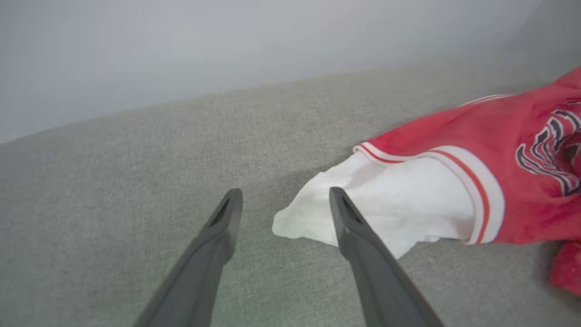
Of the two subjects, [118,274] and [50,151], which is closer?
[118,274]

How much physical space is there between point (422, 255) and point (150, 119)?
0.970 ft

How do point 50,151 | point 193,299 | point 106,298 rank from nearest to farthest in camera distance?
1. point 193,299
2. point 106,298
3. point 50,151

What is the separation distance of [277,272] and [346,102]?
0.195 metres

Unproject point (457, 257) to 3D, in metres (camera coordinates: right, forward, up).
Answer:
(0.135, 0.172, -0.081)

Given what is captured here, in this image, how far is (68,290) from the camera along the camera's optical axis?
15.5 cm

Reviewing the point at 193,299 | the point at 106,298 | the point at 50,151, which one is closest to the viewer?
the point at 193,299

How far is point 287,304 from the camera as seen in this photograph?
153 millimetres

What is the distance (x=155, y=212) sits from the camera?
18.7 cm

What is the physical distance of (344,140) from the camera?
231mm

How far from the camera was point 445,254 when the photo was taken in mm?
173

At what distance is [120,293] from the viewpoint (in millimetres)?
155

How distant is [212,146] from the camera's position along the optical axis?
224 mm

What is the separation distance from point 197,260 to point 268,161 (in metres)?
0.151

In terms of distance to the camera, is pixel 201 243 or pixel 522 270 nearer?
pixel 201 243

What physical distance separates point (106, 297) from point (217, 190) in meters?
0.108

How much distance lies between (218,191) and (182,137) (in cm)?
7.7

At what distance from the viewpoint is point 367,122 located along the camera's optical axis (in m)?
0.245

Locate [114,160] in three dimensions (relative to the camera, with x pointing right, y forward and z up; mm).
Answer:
(-172, 215, -4)

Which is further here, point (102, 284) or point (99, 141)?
point (99, 141)

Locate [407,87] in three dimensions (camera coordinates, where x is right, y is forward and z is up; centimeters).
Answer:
(15.0, 28.0, 8.8)

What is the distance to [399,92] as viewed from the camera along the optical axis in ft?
0.897

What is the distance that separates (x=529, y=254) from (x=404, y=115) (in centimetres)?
16.6
